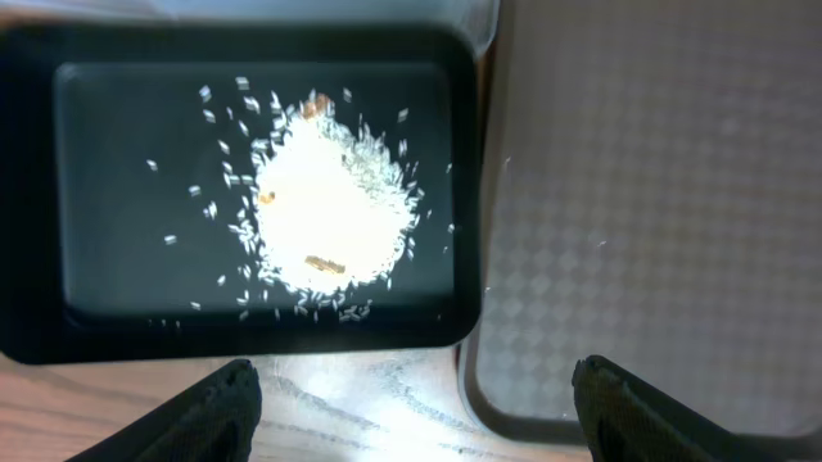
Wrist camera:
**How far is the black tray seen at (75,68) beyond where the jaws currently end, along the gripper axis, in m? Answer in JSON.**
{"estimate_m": 0.204}

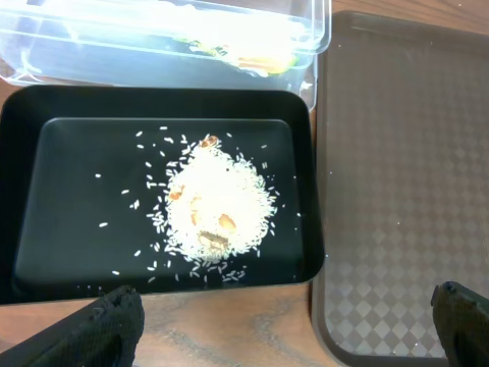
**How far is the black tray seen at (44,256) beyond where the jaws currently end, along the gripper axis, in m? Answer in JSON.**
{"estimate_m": 0.155}

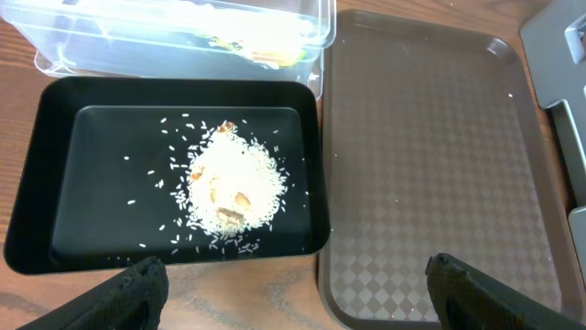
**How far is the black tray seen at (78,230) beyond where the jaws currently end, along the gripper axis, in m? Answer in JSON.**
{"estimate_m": 0.155}

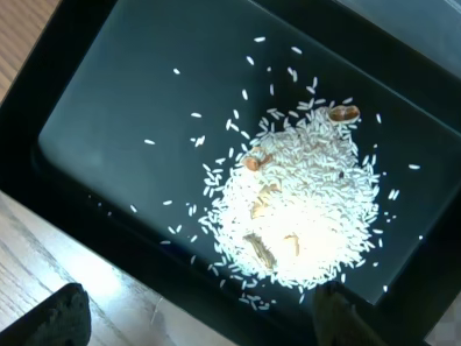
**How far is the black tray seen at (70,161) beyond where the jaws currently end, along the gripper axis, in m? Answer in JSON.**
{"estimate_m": 0.158}

